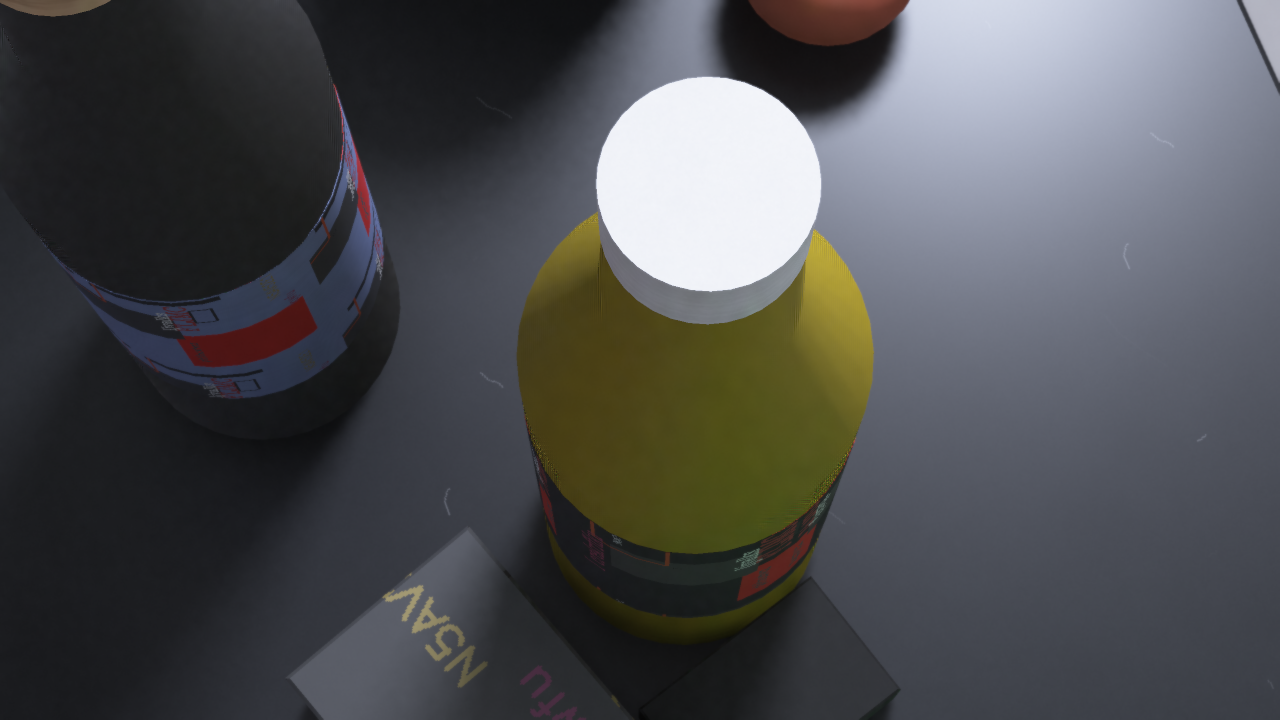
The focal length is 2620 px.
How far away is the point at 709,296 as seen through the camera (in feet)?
1.142

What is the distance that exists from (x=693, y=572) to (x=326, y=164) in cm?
9.8

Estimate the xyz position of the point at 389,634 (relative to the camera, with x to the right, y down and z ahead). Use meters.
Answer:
(-0.051, 0.055, 0.528)

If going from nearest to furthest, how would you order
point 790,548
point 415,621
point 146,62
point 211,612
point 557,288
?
point 146,62
point 557,288
point 790,548
point 415,621
point 211,612

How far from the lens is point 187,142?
16.55 inches

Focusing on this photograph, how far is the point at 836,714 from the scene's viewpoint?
1.785 feet

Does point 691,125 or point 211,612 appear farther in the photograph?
point 211,612

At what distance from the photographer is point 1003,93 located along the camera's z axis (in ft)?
1.957

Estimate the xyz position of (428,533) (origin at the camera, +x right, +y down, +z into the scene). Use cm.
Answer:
(-4.6, 3.8, 57.2)

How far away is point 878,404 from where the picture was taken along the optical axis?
0.579m

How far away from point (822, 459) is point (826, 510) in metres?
0.065

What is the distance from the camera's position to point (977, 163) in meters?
0.592

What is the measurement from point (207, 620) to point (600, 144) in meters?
0.138

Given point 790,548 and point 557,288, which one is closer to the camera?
point 557,288

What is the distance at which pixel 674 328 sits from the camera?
36.9 cm

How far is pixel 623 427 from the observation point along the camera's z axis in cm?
41.2

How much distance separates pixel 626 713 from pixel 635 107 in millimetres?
202
